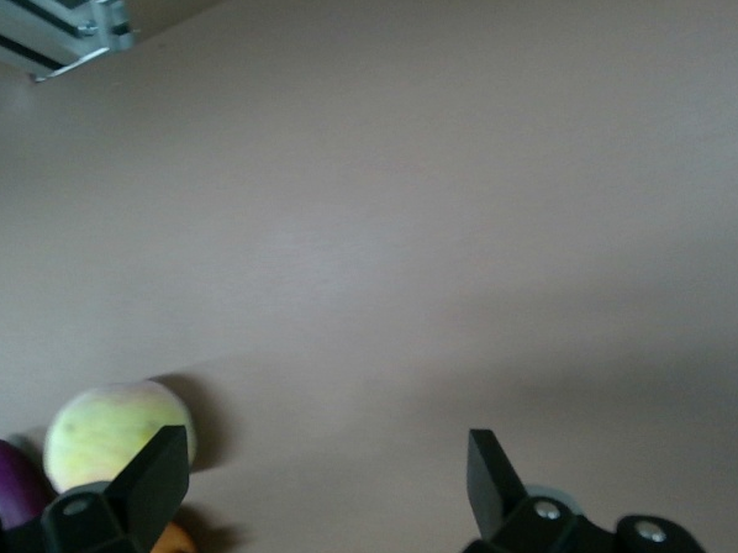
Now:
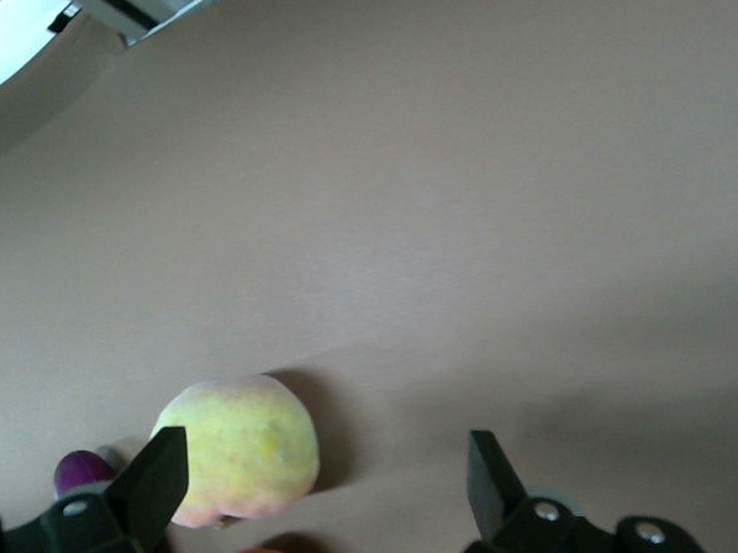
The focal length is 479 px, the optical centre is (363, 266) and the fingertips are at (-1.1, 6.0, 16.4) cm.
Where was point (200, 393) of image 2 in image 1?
[92, 398]
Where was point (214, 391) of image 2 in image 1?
[103, 397]
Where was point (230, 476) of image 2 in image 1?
[112, 464]
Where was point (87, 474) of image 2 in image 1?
[0, 461]
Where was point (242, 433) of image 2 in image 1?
[124, 431]
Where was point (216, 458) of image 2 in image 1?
[102, 450]
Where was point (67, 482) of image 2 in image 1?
out of view
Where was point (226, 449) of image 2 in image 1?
[110, 444]
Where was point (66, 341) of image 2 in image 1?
out of view
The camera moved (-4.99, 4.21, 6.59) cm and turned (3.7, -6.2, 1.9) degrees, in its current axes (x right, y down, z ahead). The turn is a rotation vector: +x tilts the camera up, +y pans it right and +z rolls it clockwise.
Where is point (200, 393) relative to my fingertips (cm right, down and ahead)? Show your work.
Match in image 1: (92, 398)
Lens distortion: small
With the camera's turn undone = (92, 398) rotated by (-3.7, 6.2, -1.9) degrees = (157, 432)
Parallax in x = 157 - 200 = -43 px
Pixels from centre = 157 - 363 = -206 px
Depth = (focal length * move right - pixels from centre * move ahead) / parallax = (479 * (-4.99) - (-206) * 6.59) / (-43) = (-2390.21 - (-1357.54)) / (-43) = -1032.67 / (-43) = 24.0 cm
Right of the camera = (x - centre x) * depth / focal length = (200 - 363) * 24.0 / 479 = -8.2 cm
Down from the camera = (y - centre y) * depth / focal length = (393 - 266) * 24.0 / 479 = 6.4 cm
Offset = (right, down, depth) - fingertips = (-8.2, 6.4, 24.0) - (-1.1, 6.0, 16.4) = (-7.1, 0.4, 7.6) cm
Between the fingers? no
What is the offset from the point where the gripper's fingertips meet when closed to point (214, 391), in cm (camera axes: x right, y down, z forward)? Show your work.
Match in image 1: (103, 397)
Lens distortion: small
With the camera's turn undone = (103, 397) rotated by (-3.7, 6.2, -1.9) degrees = (167, 431)
Parallax in x = 167 - 214 = -47 px
Pixels from centre = 167 - 363 = -196 px
Depth = (focal length * move right - pixels from centre * move ahead) / parallax = (479 * (-4.99) - (-196) * 6.59) / (-47) = (-2390.21 - (-1291.64)) / (-47) = -1098.57 / (-47) = 23.4 cm
Right of the camera = (x - centre x) * depth / focal length = (214 - 363) * 23.4 / 479 = -7.3 cm
Down from the camera = (y - centre y) * depth / focal length = (391 - 266) * 23.4 / 479 = 6.1 cm
Offset = (right, down, depth) - fingertips = (-7.3, 6.1, 23.4) - (-1.1, 6.0, 16.4) = (-6.2, 0.1, 7.0) cm
Between the fingers? no
